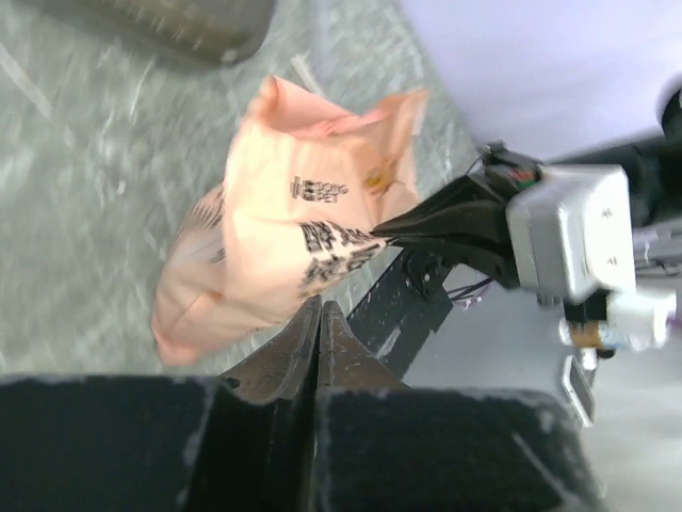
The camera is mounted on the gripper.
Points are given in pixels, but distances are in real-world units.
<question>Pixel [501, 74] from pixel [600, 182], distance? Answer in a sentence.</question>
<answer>A string stretched from pixel [501, 74] to pixel [600, 182] would measure 66.3 cm.</answer>
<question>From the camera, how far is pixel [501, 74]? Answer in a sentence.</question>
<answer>Pixel [501, 74] is at a depth of 72.8 cm.</answer>
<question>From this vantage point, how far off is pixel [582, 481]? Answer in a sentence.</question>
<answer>From the look of it, pixel [582, 481] is 3.1 cm from the camera.</answer>
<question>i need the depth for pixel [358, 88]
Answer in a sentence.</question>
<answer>The photo places pixel [358, 88] at a depth of 60.4 cm.</answer>
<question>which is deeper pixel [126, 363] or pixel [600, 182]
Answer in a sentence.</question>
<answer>Measured from the camera, the farther of pixel [126, 363] and pixel [600, 182] is pixel [126, 363].</answer>
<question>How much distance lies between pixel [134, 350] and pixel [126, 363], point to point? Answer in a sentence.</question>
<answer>Pixel [134, 350] and pixel [126, 363] sit about 1.2 cm from each other.</answer>
